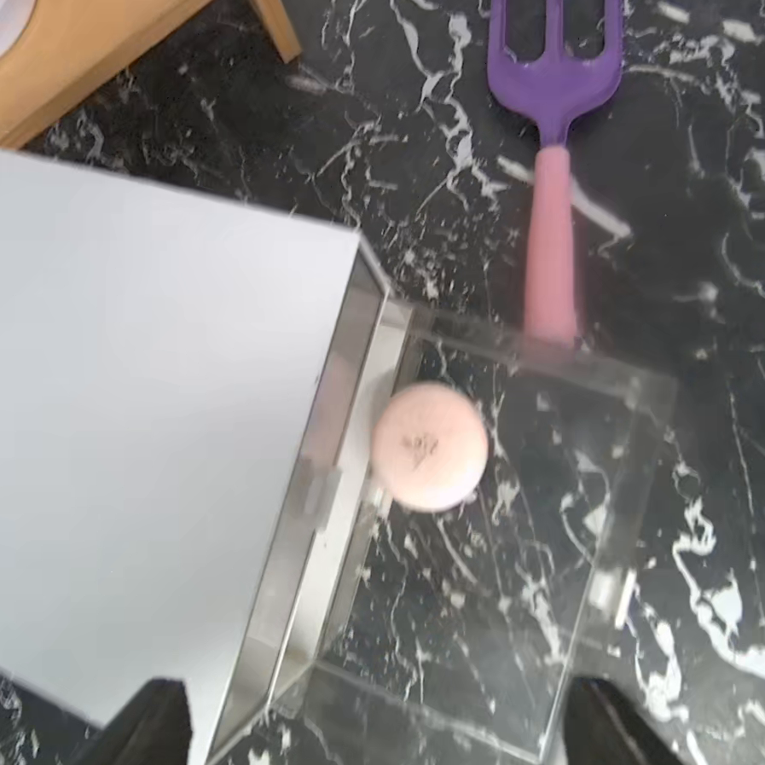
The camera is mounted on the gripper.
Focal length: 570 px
The physical width of the pink earphone case comes out to five centimetres.
Of the purple-and-pink toy fork and the pink earphone case, the one in front from the camera's view is the pink earphone case.
The depth at the drawer cabinet is nineteen centimetres.
